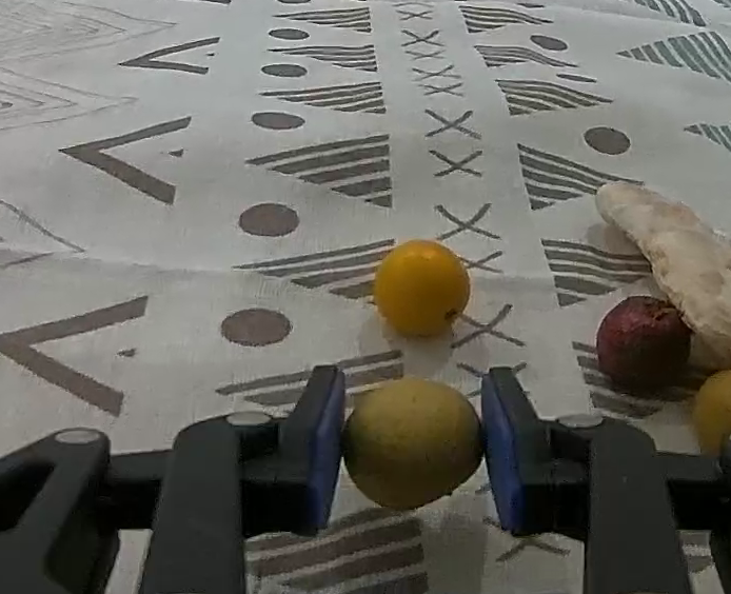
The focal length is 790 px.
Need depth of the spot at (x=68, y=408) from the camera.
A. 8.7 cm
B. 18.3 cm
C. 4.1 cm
B
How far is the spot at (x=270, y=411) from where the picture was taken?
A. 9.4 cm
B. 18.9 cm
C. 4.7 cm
B
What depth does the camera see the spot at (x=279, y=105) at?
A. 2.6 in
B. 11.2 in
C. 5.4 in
B
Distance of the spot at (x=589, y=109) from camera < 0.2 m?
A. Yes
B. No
B
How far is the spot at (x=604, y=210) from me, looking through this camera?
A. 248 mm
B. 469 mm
A
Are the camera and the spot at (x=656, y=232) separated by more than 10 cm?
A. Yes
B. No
A
